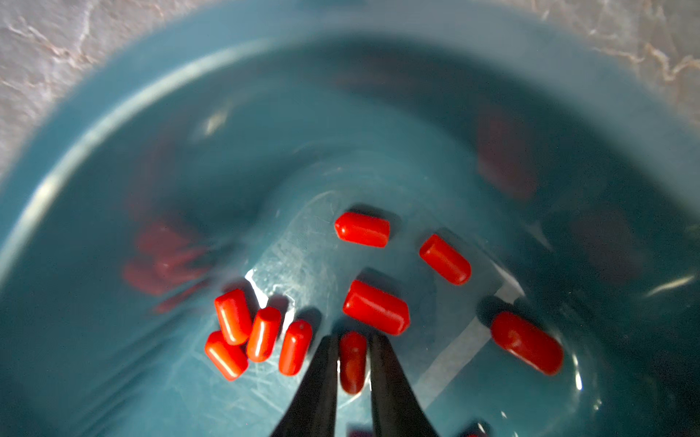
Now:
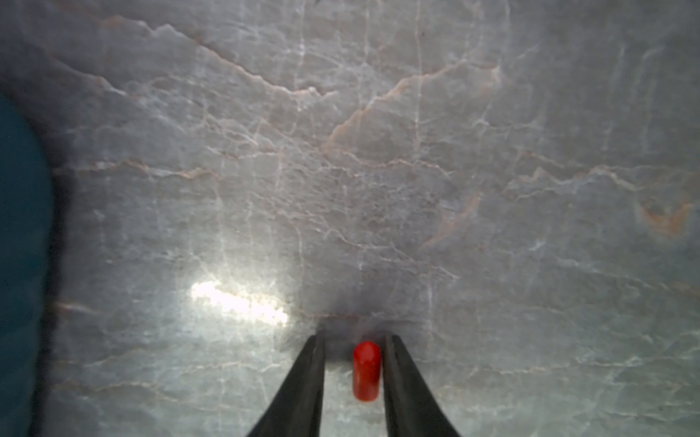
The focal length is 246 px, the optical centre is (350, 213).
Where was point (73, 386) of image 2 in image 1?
out of view
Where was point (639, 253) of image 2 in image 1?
out of view
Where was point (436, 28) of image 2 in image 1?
out of view
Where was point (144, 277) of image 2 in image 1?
out of view
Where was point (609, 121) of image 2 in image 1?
out of view
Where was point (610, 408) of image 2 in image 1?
out of view
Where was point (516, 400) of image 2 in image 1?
out of view
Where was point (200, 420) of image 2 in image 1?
out of view
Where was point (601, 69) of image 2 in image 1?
out of view
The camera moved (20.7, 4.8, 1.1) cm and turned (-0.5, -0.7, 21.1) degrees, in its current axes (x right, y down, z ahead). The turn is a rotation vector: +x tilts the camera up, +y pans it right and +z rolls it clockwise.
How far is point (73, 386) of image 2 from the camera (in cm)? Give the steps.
Same point in image 1: out of view, so can't triangulate
Depth ≈ 9.9 cm
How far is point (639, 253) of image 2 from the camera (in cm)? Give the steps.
Same point in image 1: out of view, so can't triangulate
Depth ≈ 9.1 cm
